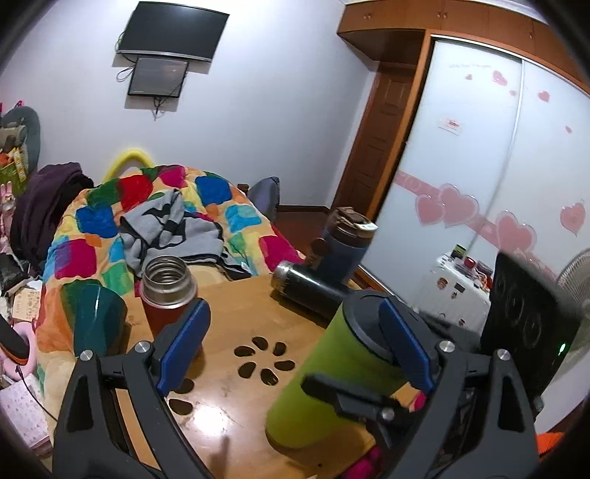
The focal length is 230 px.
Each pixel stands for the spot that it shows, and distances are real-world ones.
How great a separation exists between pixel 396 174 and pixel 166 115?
1.757 m

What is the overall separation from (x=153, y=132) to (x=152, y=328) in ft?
5.640

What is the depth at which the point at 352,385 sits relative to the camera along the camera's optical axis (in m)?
0.097

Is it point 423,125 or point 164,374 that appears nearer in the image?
point 164,374

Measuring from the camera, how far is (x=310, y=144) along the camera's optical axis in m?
2.243

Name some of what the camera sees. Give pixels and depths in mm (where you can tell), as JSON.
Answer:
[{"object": "colourful quilt", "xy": [110, 235], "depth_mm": 540}, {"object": "teal cup", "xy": [98, 320]}, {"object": "wooden table", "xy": [229, 405], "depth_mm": 195}, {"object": "brown lid", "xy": [350, 228], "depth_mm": 343}, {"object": "red open steel flask", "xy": [168, 294], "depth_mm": 173}, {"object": "black lid", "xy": [368, 318], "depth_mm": 112}]

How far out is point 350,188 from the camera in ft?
8.421

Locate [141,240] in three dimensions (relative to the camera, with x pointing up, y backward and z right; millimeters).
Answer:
(-6, -541, -442)

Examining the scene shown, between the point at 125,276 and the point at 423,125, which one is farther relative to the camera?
the point at 423,125

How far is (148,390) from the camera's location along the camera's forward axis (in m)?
0.047

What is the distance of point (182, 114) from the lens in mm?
1387

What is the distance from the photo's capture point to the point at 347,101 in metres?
2.173

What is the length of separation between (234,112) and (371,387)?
1.973 metres

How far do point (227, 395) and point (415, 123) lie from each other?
1.715m

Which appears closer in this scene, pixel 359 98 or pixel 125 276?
pixel 125 276

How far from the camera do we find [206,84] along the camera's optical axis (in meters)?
1.350

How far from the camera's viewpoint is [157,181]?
2.346ft

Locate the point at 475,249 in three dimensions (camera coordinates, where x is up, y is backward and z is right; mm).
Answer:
(-63, -1036, 1072)
